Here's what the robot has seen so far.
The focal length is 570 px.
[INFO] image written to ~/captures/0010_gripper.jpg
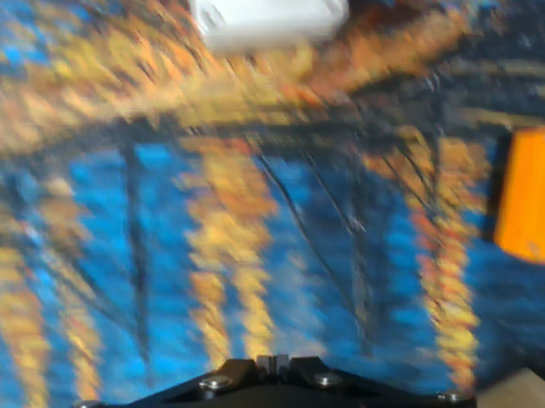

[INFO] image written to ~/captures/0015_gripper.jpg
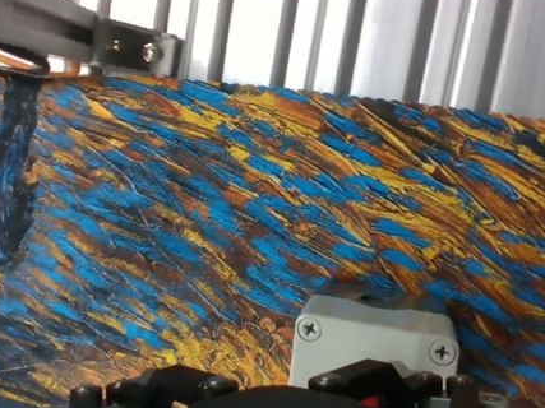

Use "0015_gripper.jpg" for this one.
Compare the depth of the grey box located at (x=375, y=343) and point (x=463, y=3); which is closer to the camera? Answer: The grey box located at (x=375, y=343)
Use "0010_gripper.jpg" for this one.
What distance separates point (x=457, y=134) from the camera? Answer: 37.0cm
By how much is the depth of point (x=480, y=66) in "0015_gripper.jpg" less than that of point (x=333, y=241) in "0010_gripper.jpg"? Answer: 5.2cm
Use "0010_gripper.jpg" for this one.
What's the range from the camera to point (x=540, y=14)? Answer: 36.5cm
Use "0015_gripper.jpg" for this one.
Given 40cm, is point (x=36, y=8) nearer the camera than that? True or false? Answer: True
